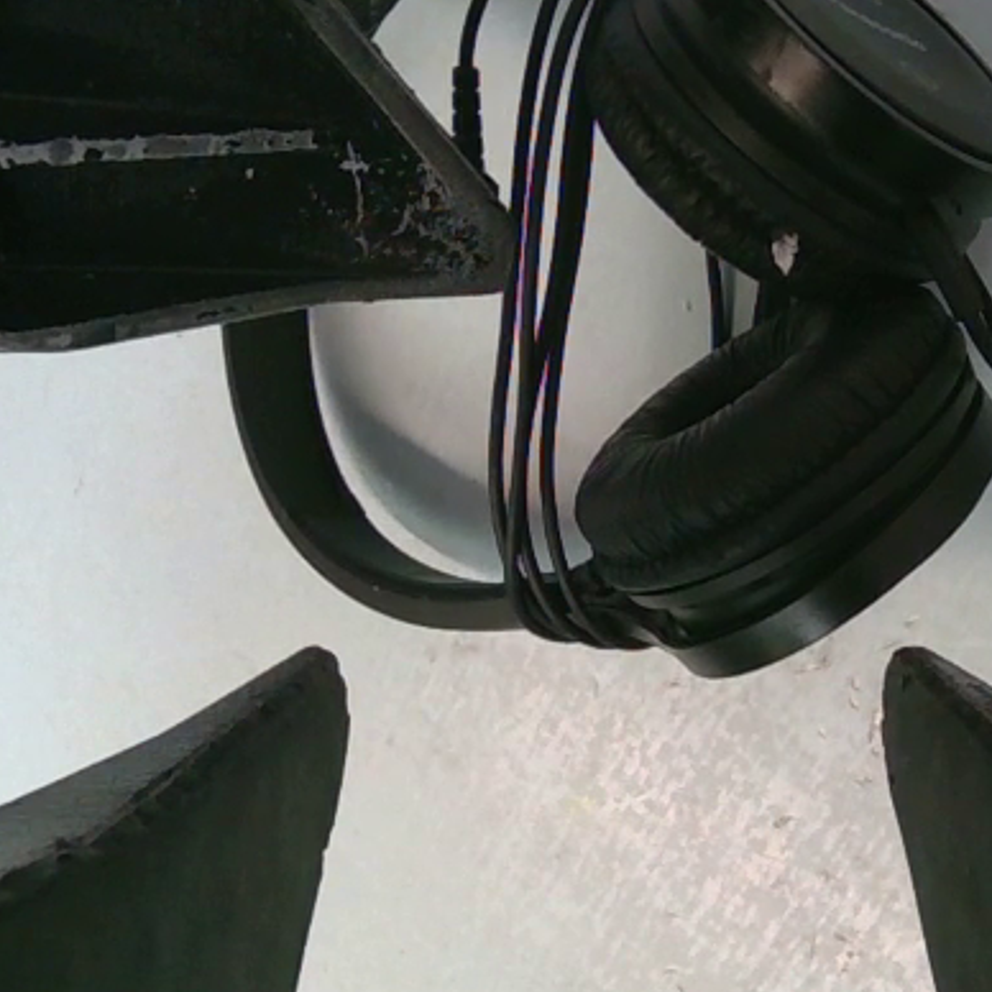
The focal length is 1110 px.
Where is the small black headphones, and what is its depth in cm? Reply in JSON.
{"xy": [806, 116], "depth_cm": 14.6}
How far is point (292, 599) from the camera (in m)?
0.277
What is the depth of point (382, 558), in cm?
23.7
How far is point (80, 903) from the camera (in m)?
0.078
